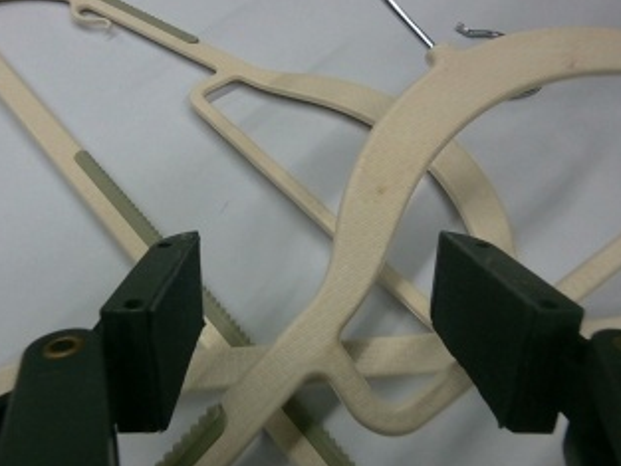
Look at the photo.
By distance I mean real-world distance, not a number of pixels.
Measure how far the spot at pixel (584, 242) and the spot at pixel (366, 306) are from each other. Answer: approximately 3.4 in
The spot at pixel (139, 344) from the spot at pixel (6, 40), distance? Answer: approximately 8.2 in
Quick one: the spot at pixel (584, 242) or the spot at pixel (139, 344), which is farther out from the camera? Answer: the spot at pixel (584, 242)
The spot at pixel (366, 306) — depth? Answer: approximately 5.6 in
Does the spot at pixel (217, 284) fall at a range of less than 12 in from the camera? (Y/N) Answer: Y
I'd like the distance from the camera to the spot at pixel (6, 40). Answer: approximately 7.7 in
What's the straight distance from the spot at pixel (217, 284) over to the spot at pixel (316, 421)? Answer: approximately 2.1 in
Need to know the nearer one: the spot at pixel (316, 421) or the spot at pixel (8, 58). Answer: the spot at pixel (316, 421)
